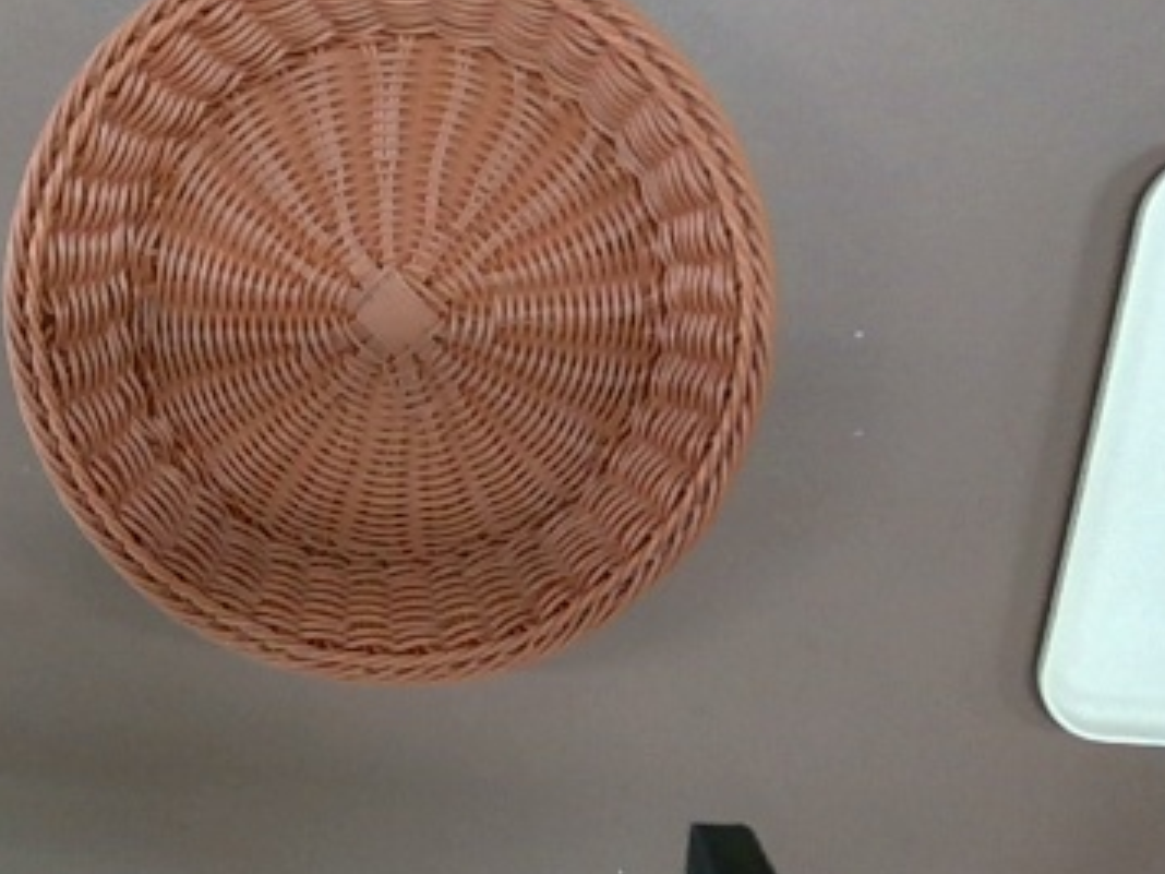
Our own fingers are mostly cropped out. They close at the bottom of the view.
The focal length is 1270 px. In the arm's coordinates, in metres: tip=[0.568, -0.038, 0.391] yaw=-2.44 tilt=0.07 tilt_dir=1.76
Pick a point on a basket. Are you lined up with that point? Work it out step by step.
Basket: at (394, 306)
Going straight down, the gripper lands at: (414, 359)
Error right in the image ≈ -0.008 m
Error up in the image ≈ 0.022 m
Image right, in the arm's axes = (cos(yaw), sin(yaw)) = (cos(-2.44), sin(-2.44)) = (-0.764, -0.645)
Image up, in the arm's axes = (-sin(yaw), cos(yaw)) = (0.645, -0.764)
Move = error right * image right + error up * image up = -0.008 * (-0.764, -0.645) + 0.022 * (0.645, -0.764) = (0.020, -0.012) m
Target = tip + move = (0.568, -0.038) + (0.020, -0.012) = (0.588, -0.050) m
Distance to move = sqrt(0.020^2 + (-0.012)^2) = 0.023 m
Lined up (within 0.02 m)? 0.023 >= 0.02, so no
